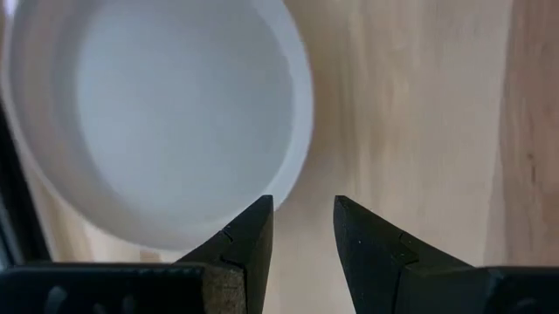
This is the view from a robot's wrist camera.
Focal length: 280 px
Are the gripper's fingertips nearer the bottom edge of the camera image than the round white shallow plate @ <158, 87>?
Yes.
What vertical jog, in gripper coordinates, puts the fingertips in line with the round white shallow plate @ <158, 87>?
Up 37 millimeters.
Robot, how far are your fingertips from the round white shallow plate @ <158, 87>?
129 millimeters.
